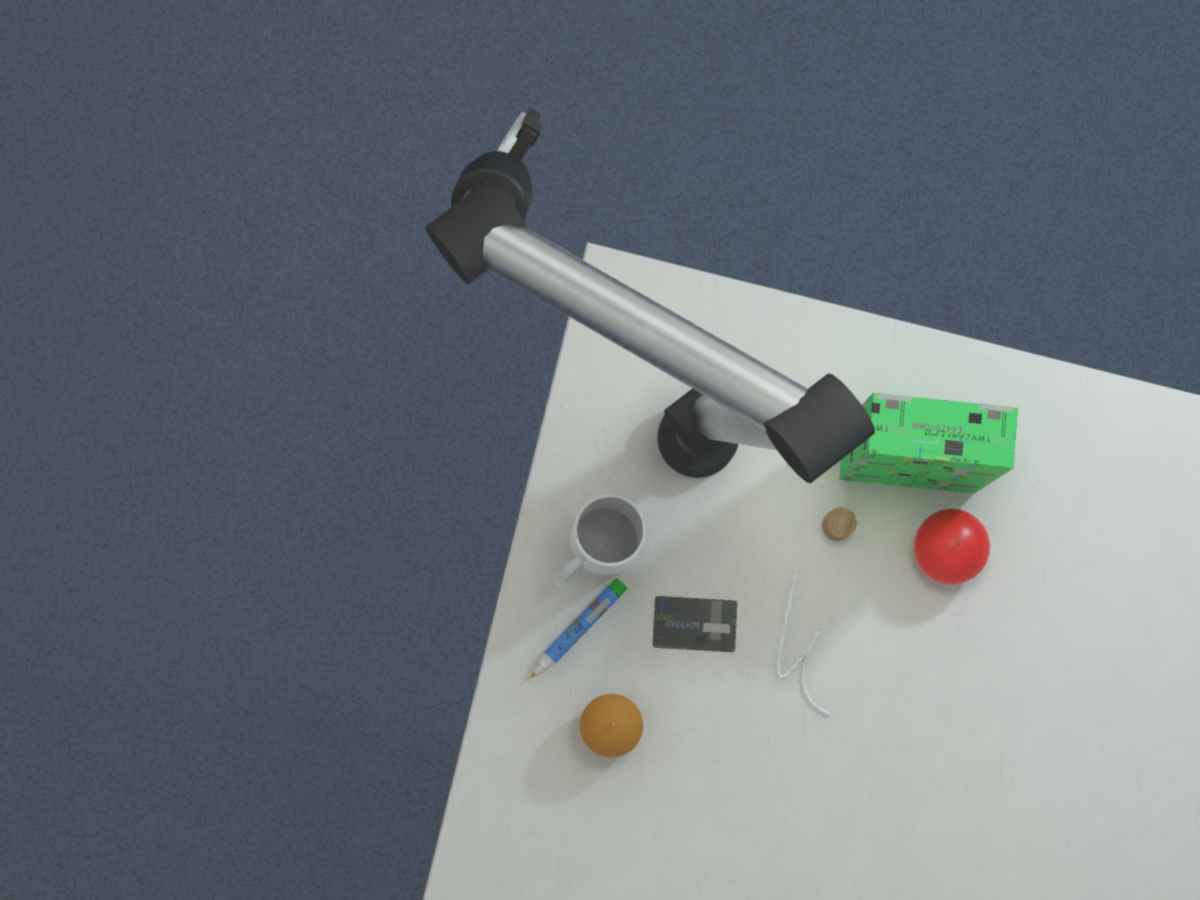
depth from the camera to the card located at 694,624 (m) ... 2.91
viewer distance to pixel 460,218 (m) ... 2.45
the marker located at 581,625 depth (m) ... 2.89
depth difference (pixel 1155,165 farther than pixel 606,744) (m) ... 1.09
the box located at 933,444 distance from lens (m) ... 2.73
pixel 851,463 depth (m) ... 2.85
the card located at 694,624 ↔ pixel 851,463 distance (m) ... 0.24
